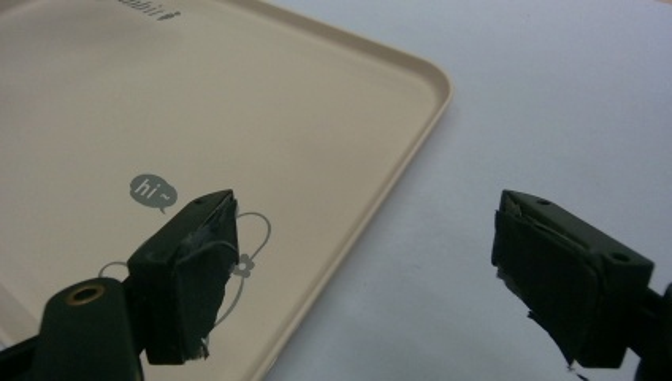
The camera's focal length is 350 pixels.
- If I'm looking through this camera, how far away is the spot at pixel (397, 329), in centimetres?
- 15 centimetres.
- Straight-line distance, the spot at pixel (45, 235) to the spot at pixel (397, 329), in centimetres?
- Close to 19 centimetres.
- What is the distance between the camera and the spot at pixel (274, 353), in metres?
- I'd estimate 0.14 metres.
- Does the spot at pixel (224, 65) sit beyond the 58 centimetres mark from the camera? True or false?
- false
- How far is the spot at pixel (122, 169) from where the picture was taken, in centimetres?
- About 21 centimetres from the camera.
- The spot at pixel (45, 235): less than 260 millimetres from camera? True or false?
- true
